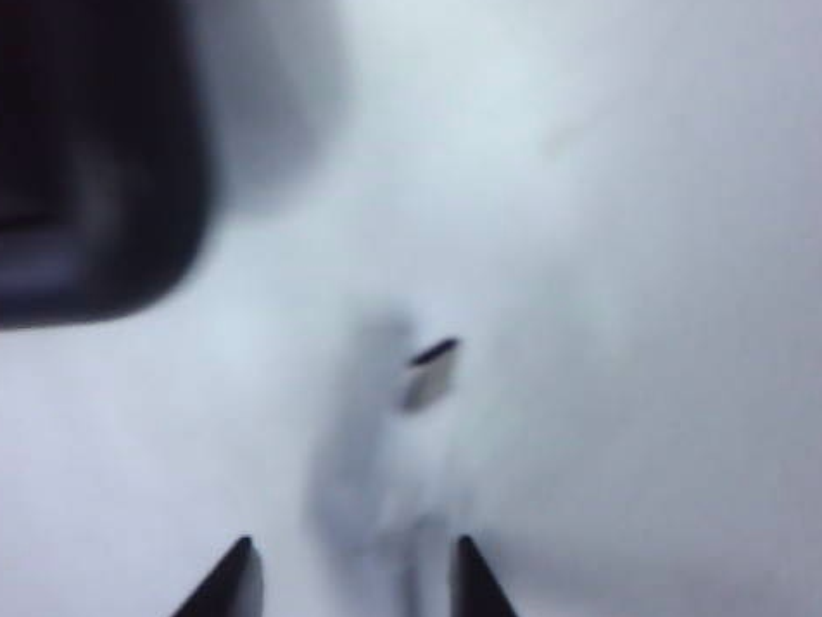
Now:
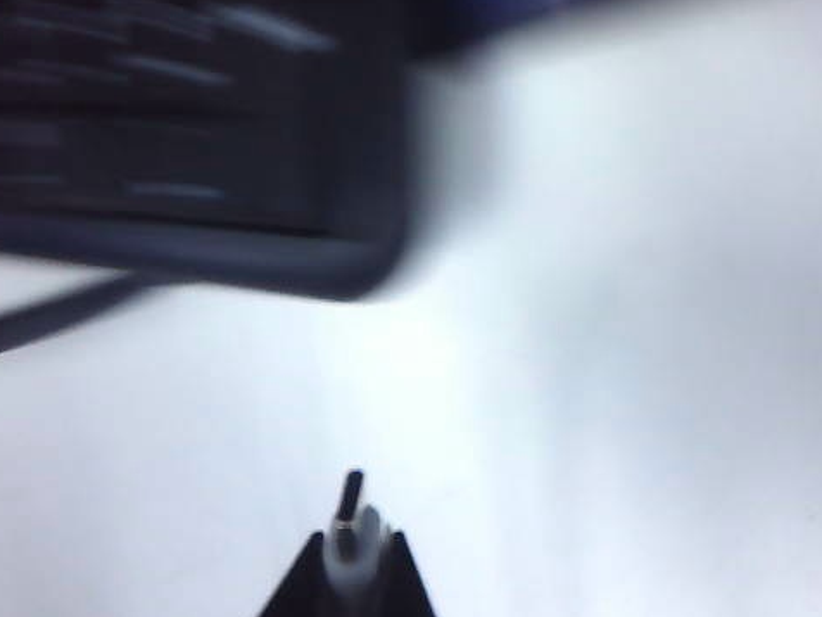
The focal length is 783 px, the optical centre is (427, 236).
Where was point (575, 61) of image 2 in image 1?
out of view
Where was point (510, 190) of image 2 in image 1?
[369, 103]
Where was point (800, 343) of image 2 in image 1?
[819, 227]
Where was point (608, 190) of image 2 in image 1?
[501, 69]
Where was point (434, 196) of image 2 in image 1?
[272, 135]
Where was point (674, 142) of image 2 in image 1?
out of view
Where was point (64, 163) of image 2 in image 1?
out of view
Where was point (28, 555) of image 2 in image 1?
out of view
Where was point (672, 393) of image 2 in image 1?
[652, 337]
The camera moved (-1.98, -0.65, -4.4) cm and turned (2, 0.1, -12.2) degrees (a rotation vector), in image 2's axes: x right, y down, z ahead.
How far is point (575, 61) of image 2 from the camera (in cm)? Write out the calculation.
Same point in image 1: out of view, so can't triangulate
Depth by eye: about 14.0 cm
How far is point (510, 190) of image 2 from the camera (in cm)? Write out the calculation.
Same point in image 1: (369, 103)
Lens distortion: small
Without the rotation = (369, 103) rotated by (-2, -0.1, 12.2) degrees = (394, 121)
Shift in x = 394 - 510 = -116 px
Pixels from centre = 394 - 427 = -33 px
Depth = (focal length * move right - pixels from centre * move ahead) / shift = (783 * (-1.98) - (-33) * (-4.4)) / (-116) = (-1550.34 - 145.2) / (-116) = -1695.54 / (-116) = 14.6 cm
